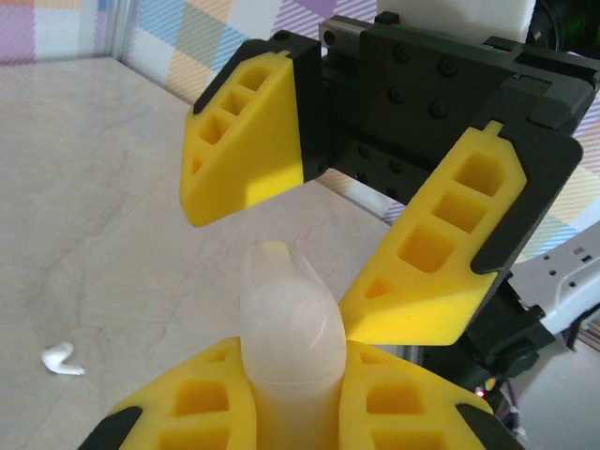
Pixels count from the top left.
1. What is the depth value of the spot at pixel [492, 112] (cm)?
Around 9.4 centimetres
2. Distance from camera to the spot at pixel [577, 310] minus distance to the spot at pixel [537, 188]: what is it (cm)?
Around 25.8 centimetres
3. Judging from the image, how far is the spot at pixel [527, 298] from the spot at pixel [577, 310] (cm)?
Around 4.2 centimetres
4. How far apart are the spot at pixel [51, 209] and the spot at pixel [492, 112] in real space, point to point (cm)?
Around 43.3 centimetres
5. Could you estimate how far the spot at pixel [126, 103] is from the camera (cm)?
Around 63.1 centimetres
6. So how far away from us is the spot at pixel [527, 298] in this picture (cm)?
Around 35.4 centimetres
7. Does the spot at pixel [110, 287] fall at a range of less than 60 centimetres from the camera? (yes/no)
Yes
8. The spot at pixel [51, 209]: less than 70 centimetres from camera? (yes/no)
Yes
